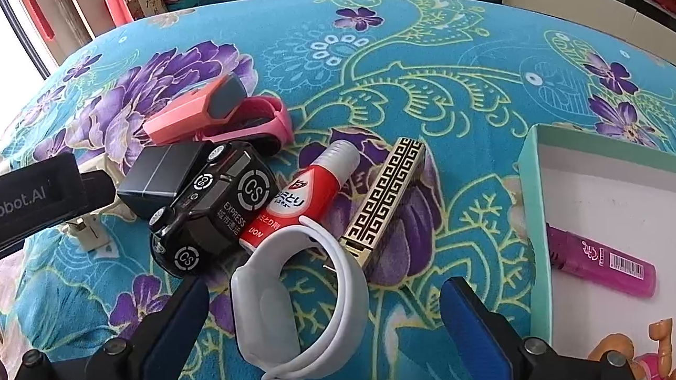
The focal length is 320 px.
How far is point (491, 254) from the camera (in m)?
0.13
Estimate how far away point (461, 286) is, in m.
0.10
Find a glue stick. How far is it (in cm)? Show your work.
Location: (310, 193)
Edges: (287, 185), (321, 218)
Size in pixels = √((321 - 287)² + (218 - 185)²) = 47 px
Real size ≈ 2.3 cm
Depth = focal length × real size / size in pixels = 320 × 2.3 / 47 = 15.7 cm
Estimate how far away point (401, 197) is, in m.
0.14
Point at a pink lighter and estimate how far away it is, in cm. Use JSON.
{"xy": [575, 254], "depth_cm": 11.1}
